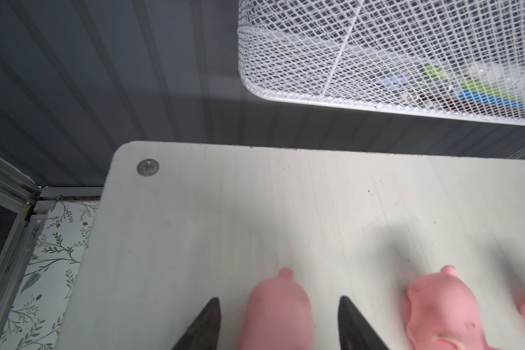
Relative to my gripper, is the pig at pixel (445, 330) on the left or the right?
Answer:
right
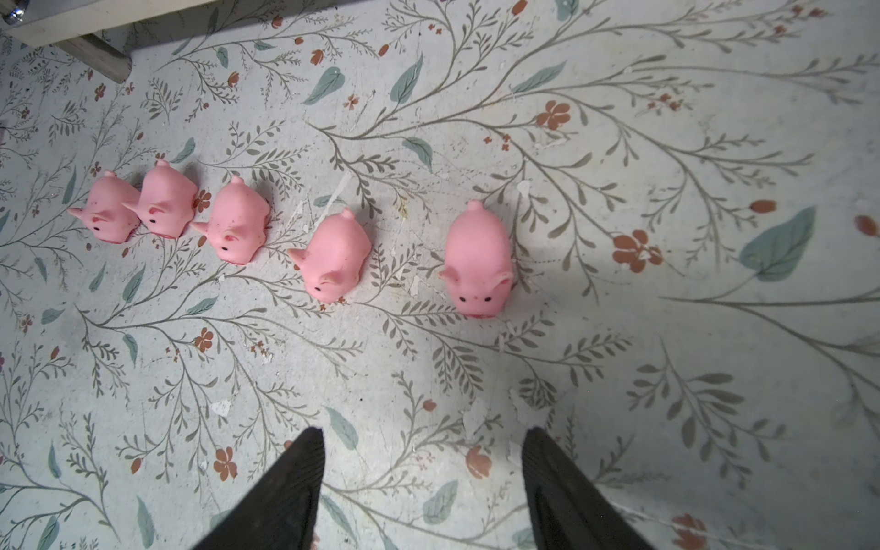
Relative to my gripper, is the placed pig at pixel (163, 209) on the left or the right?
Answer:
left
